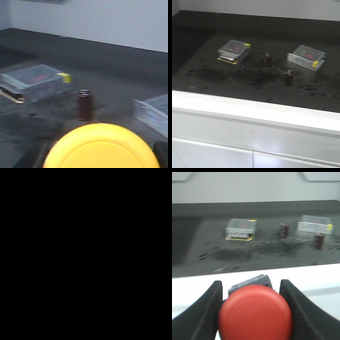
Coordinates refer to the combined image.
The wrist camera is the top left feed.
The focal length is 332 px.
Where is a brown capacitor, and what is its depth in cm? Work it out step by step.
Pixel: (84, 105)
Edges: (85, 90), (85, 120)
Apparent size = 120 − 90 = 30 px
Physical size ≈ 5.6 cm
Distance from the camera = focal length × physical size / apparent size = 332 × 5.6 / 30 = 62.0 cm
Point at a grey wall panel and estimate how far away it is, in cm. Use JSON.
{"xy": [154, 8], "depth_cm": 101.5}
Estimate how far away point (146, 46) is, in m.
1.075
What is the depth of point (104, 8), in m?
1.097
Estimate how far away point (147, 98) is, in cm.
71.3
